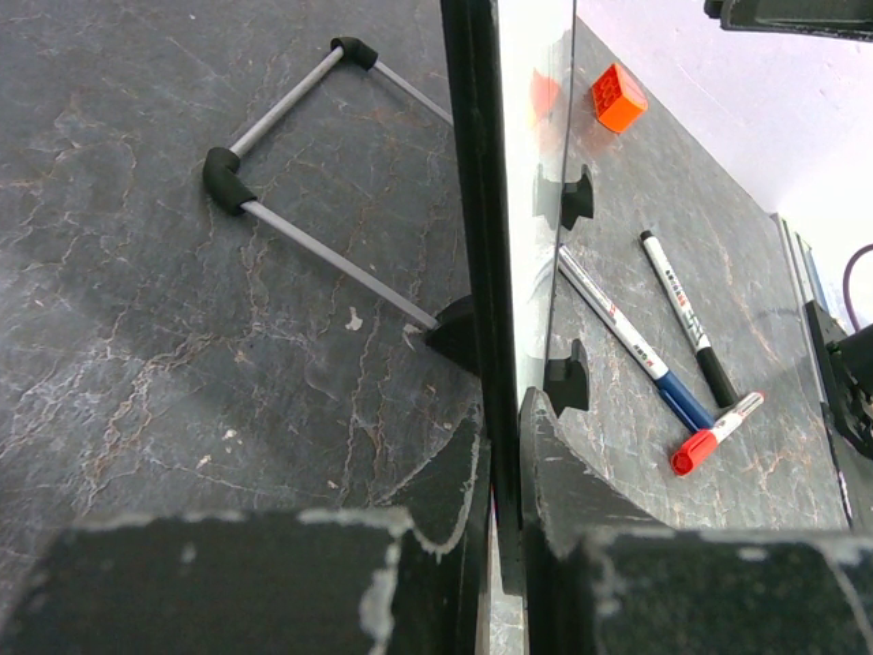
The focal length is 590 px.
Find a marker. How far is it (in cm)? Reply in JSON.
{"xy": [724, 392], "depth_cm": 37.9}
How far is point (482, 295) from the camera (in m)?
0.09
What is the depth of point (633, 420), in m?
0.30
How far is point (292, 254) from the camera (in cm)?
21.6
